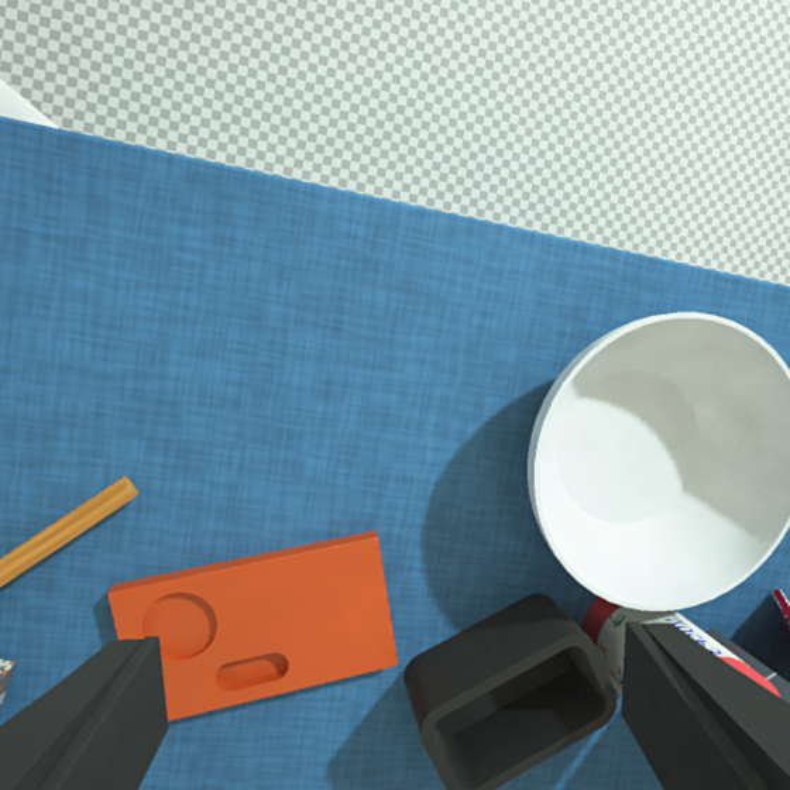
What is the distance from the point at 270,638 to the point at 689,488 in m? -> 0.214 metres
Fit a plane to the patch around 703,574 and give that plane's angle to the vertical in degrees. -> 19 degrees
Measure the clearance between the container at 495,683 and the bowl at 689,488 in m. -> 0.019 metres
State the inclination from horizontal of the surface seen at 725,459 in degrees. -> 41 degrees
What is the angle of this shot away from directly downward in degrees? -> 12 degrees
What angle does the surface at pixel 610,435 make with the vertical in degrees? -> 90 degrees
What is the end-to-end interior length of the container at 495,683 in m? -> 0.074 metres
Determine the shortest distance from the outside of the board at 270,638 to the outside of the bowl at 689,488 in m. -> 0.070 metres
